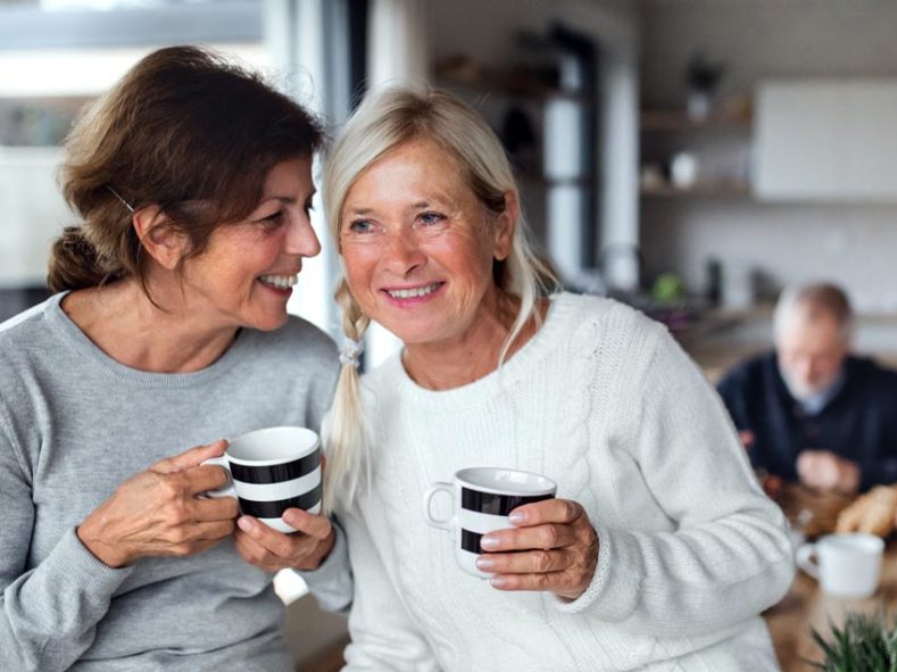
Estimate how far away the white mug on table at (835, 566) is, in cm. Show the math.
Edge pixels: (796, 561), (883, 561)
Physical size ~ 15.1 cm
Apparent size = 883 - 796 = 87 px
Focal length ~ 1140 px
Distance from the camera = focal length * physical size / apparent size = 1140 * 15.1 / 87 = 197.9 cm
